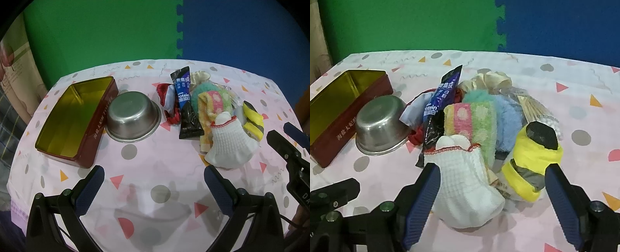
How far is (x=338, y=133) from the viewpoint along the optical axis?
0.316 metres

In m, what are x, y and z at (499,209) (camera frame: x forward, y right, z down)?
(0.167, 0.028, 0.075)

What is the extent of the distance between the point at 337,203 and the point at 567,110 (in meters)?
0.339

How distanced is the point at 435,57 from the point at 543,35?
0.948ft

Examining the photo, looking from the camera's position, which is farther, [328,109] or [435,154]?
[328,109]

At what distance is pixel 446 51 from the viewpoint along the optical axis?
0.540 meters

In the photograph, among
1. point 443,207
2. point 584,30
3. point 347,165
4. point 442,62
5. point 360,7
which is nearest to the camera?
point 443,207

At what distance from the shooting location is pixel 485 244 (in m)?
0.188

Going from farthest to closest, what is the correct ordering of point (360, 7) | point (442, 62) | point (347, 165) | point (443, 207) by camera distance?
point (360, 7) → point (442, 62) → point (347, 165) → point (443, 207)

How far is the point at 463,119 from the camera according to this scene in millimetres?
237

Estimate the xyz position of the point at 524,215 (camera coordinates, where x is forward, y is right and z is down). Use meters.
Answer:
(0.204, 0.063, 0.102)

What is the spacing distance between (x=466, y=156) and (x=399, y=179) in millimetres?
126

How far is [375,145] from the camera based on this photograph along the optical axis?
30.5 cm

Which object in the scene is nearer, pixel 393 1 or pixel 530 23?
pixel 530 23

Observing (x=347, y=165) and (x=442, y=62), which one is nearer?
(x=347, y=165)

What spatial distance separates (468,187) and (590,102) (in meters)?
0.279

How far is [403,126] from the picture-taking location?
1.052ft

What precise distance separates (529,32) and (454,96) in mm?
276

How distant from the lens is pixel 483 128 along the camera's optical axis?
0.230 m

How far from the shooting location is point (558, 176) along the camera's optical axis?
9.9 centimetres

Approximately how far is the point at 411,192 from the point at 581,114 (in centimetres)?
30.3

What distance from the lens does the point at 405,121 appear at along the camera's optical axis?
283mm

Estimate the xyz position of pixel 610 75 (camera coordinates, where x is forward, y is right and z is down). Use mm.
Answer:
(356, 323, -111)
